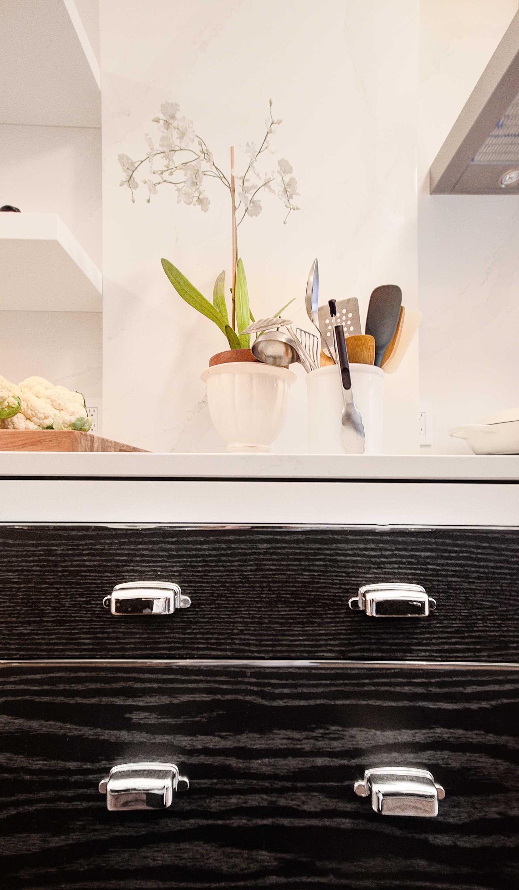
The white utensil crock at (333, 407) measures 14.2 cm across.
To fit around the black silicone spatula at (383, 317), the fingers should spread 5.7 cm.
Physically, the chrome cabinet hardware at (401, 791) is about 10.1 cm in length.
